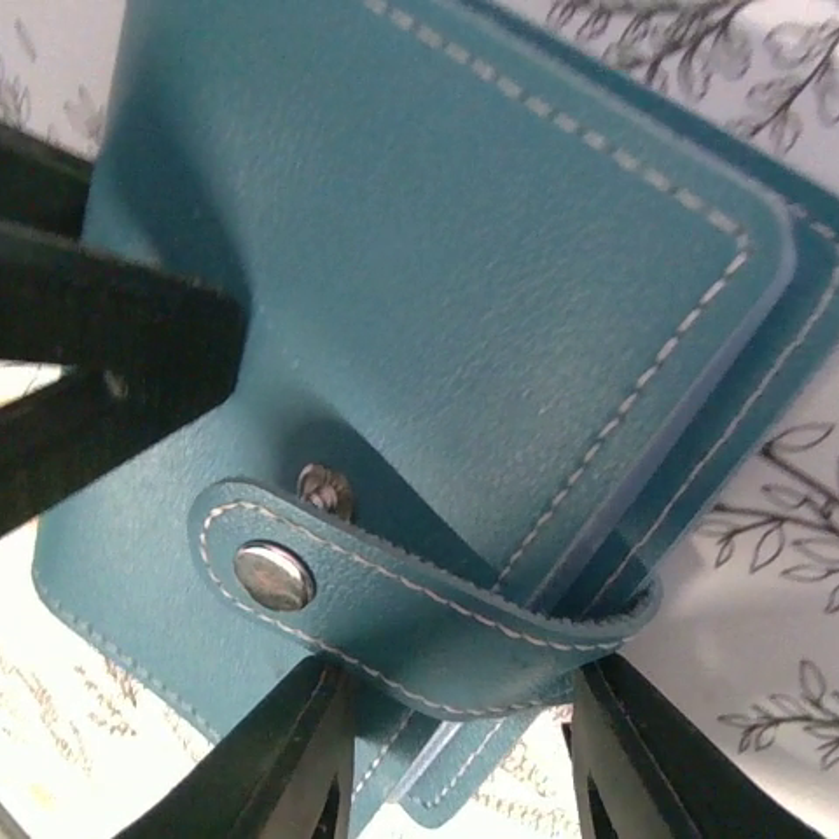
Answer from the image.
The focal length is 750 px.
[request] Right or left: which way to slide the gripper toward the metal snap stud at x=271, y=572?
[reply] left
